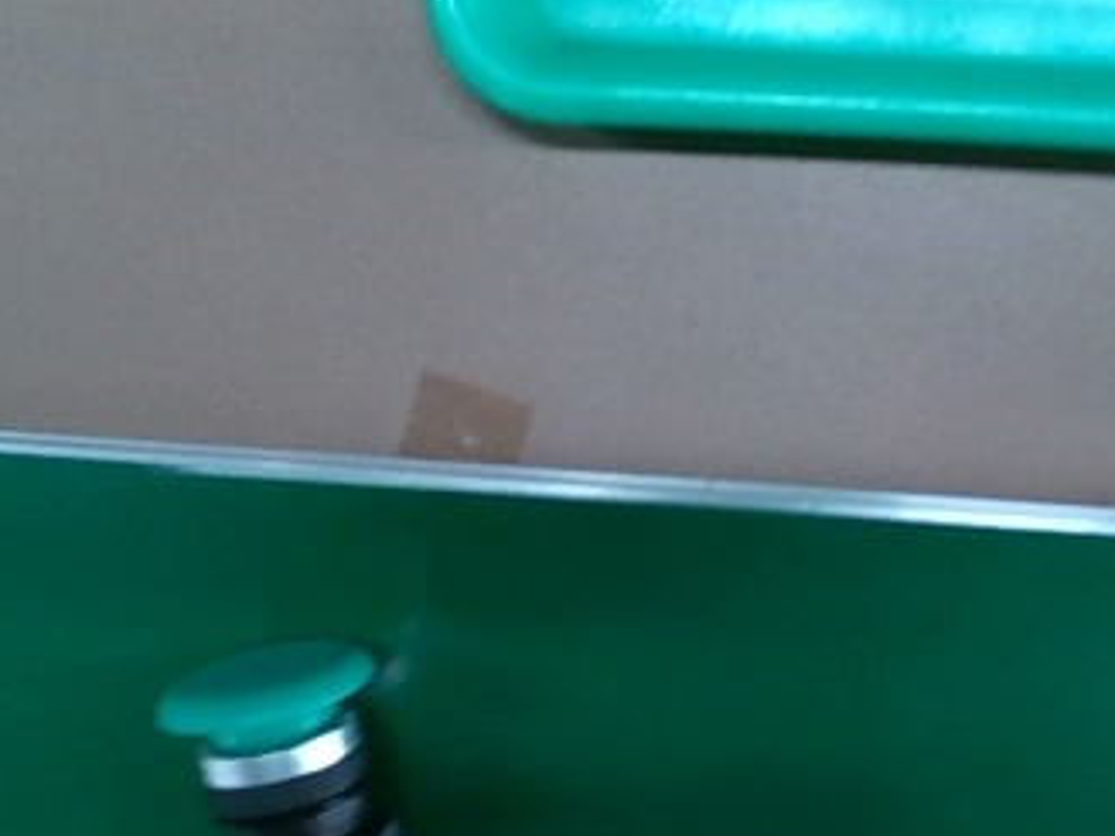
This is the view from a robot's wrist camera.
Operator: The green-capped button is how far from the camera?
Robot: About 246 mm.
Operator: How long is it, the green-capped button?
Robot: About 41 mm.
